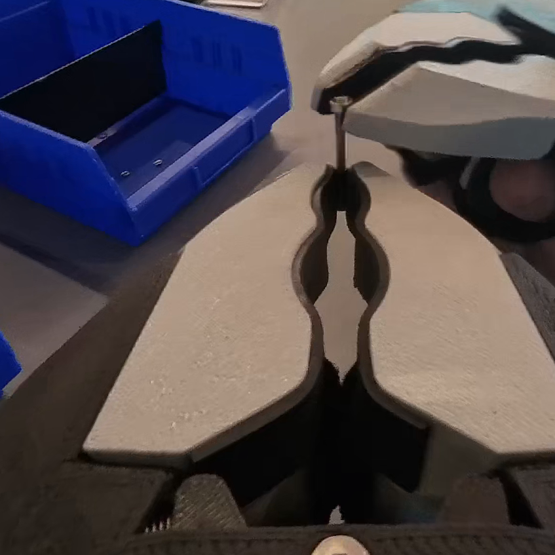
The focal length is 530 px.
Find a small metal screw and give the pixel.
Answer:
(339, 133)

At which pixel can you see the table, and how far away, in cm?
(362,0), 72.8 cm

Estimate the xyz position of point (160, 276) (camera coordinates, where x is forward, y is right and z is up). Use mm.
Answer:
(95, -19, 2)

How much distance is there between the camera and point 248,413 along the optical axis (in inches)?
2.84

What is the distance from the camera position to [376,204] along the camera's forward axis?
106 mm

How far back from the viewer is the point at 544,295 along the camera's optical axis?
0.082m

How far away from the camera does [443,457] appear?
0.221 ft

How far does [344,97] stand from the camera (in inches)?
4.62

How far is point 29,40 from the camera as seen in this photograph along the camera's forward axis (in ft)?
1.832

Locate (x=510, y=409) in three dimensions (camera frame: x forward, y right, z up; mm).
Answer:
(68, 31, -16)

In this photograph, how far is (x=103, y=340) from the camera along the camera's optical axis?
8.4 centimetres

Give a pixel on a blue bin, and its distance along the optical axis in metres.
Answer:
(69, 82), 0.457 metres

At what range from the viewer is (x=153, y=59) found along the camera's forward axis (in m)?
0.522
